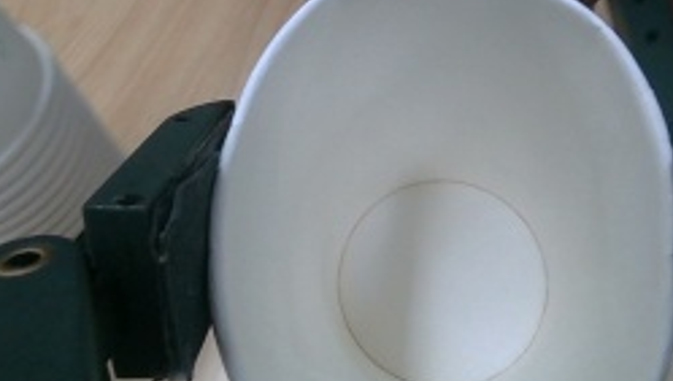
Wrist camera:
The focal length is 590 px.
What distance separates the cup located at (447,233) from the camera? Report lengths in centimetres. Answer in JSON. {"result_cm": 11.1}
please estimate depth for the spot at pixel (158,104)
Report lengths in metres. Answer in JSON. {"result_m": 0.302}
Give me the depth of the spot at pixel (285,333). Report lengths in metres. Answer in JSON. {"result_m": 0.093}
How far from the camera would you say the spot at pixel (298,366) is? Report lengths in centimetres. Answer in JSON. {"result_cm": 9.2}
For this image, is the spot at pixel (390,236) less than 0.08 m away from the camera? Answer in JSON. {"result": false}
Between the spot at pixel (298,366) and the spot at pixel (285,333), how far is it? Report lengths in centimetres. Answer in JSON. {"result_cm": 0.5}
